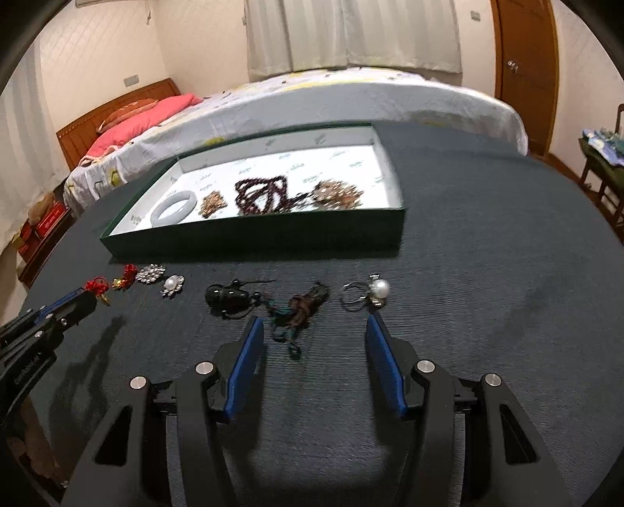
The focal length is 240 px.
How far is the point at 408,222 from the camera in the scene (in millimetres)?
185

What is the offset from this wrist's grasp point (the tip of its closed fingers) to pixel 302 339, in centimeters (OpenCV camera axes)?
(-0.9, 0.8, 0.3)

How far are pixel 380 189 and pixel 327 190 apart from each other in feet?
0.180

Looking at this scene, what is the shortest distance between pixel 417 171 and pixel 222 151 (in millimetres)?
286

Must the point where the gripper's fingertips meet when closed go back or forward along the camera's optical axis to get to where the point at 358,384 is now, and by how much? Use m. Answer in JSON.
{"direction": "back", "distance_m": 0.020}

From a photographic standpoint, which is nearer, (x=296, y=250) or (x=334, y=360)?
(x=334, y=360)

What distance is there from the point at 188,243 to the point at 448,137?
431 mm

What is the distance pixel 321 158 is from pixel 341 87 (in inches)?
12.33

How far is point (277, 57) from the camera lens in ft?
4.377

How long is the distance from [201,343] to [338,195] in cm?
15.9

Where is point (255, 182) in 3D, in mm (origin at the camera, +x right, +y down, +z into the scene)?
(-64, -85, 240)

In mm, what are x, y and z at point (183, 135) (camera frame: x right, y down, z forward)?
(-395, -381, 565)

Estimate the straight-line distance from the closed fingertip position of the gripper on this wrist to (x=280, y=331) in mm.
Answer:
23

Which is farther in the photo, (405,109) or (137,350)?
(405,109)

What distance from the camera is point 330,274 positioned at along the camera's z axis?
0.161m

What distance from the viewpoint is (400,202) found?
153 mm

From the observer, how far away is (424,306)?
13.3 centimetres

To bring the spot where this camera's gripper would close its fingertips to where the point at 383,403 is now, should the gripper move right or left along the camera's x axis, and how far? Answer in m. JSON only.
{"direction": "right", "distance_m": 0.033}

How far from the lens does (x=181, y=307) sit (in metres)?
0.160

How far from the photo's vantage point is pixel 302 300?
137 mm

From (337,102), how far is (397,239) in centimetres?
46.0

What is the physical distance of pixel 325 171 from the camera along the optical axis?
261mm

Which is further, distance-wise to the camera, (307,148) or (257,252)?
(307,148)

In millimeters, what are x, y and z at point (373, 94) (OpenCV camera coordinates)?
(130, -379, 433)

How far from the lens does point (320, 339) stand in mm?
131

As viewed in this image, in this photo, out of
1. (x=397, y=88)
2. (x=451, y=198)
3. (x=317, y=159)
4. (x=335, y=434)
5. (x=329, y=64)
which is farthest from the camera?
(x=329, y=64)

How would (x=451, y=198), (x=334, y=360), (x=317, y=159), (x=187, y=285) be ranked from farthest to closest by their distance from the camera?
1. (x=317, y=159)
2. (x=451, y=198)
3. (x=187, y=285)
4. (x=334, y=360)
